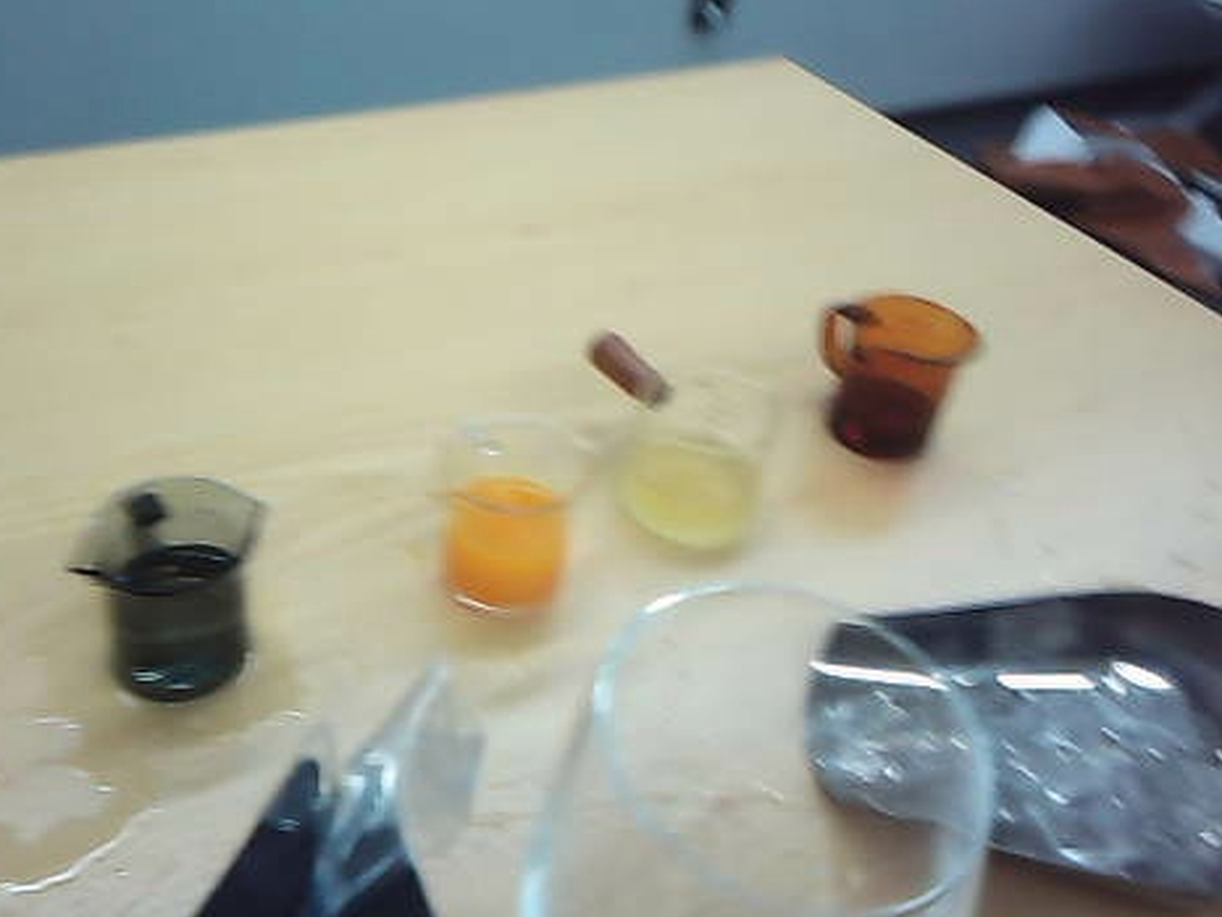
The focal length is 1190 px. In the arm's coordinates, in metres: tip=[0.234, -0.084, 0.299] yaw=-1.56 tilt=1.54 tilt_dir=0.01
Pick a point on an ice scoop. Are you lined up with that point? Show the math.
Ice scoop: pixel (1057, 737)
Going straight down, the gripper lands: below the picture
Gap right in the picture: about 0.211 m
Gap up in the picture: about 0.216 m
Picture right, in the arm's axes = (cos(yaw), sin(yaw)) = (cos(-1.56), sin(-1.56)) = (0.011, -1.000)
Picture up, in the arm's axes = (-sin(yaw), cos(yaw)) = (1.000, 0.011)
Move = gap right * picture right + gap up * picture up = 0.211 * (0.011, -1.000) + 0.216 * (1.000, 0.011) = (0.218, -0.209) m
New position = tip + move = (0.234, -0.084) + (0.218, -0.209) = (0.452, -0.293) m
Length of the move = sqrt(0.218^2 + (-0.209)^2) = 0.302 m
Lined up (within 0.02 m)? 0.302 >= 0.02, so no
